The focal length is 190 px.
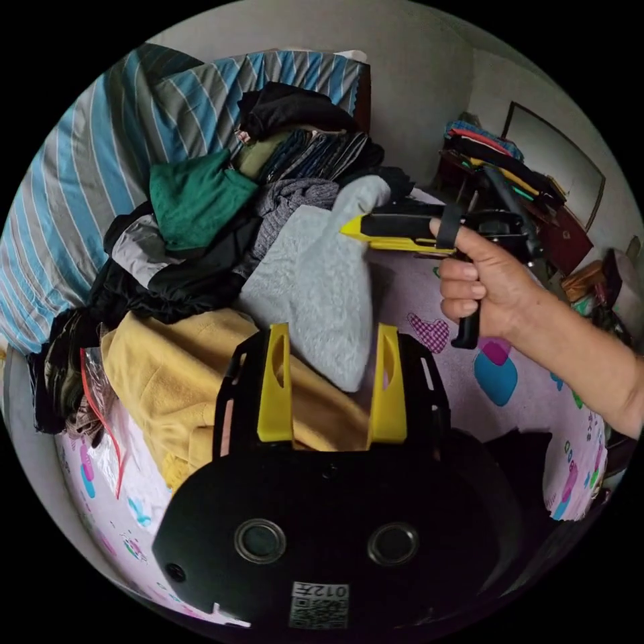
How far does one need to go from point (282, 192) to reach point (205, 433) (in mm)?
631

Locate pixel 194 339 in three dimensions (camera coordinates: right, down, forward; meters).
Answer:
(-0.235, 0.023, 0.293)

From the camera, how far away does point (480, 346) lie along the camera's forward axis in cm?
36.8

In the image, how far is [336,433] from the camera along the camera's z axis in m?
0.240

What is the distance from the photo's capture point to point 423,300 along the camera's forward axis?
44.5cm

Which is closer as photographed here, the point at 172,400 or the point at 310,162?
the point at 172,400

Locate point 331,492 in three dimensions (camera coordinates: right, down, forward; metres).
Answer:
(0.002, 0.046, 0.041)

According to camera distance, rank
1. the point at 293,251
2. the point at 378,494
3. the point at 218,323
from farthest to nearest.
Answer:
the point at 293,251 > the point at 218,323 > the point at 378,494

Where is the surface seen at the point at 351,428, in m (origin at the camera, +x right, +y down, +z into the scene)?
(0.039, 0.153, 0.261)

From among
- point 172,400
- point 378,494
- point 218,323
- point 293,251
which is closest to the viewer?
point 378,494

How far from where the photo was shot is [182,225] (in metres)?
0.404

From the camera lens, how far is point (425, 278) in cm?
47.6

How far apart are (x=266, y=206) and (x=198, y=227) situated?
0.683 feet

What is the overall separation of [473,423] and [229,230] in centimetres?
78.9

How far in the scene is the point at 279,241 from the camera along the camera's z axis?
0.438 metres

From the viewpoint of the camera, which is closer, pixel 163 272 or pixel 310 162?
pixel 163 272

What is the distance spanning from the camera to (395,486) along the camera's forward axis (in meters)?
0.041

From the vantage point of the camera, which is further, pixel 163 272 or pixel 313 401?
pixel 163 272

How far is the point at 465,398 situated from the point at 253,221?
0.710 m

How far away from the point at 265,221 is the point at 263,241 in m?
0.065

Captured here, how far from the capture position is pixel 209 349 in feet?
0.942

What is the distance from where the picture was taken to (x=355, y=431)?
0.849 feet

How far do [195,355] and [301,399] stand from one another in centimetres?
19.6
